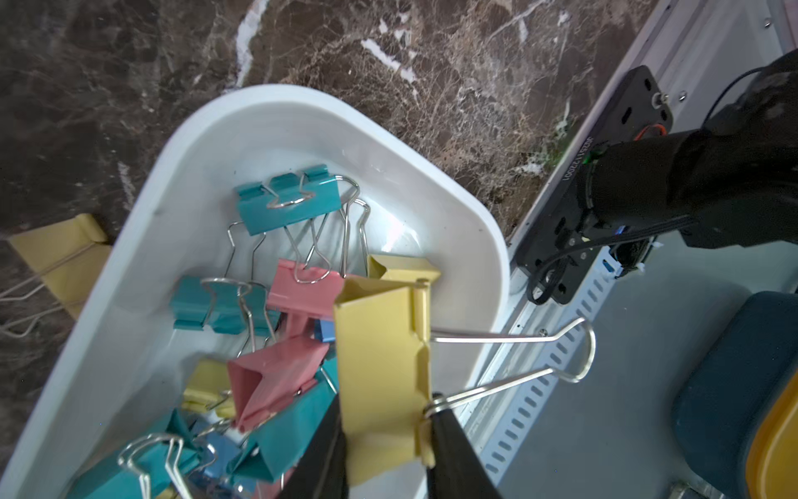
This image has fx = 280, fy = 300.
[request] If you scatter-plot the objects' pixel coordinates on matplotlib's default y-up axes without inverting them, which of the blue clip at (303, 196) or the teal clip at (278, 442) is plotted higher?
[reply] the teal clip
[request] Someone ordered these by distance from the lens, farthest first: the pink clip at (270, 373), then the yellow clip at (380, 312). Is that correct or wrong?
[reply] correct
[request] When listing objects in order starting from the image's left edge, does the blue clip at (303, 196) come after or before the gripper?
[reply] before
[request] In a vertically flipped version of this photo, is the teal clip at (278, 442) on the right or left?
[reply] left
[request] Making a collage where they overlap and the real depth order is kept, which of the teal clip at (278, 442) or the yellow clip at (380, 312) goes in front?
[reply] the yellow clip
